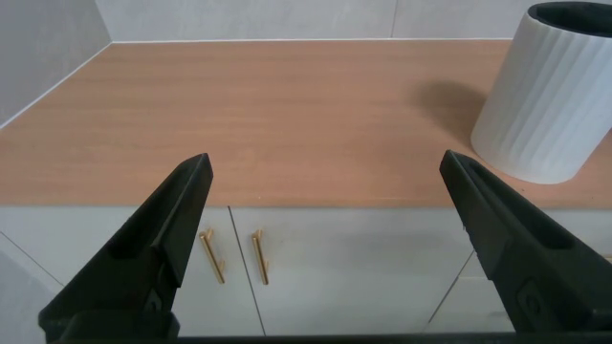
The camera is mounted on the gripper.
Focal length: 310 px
| camera-nearest of the spot at pixel [80, 155] and the holder at [549, 91] | The holder at [549, 91] |
| depth at the spot at pixel [308, 139] | 49.1 centimetres |
| measured depth of the spot at pixel [43, 31] | 65.5 centimetres |
| the spot at pixel [194, 138] distance from viewpoint | 49.9 centimetres |
| closest to lens, the spot at pixel [579, 228] or the spot at pixel [253, 21] | The spot at pixel [579, 228] |
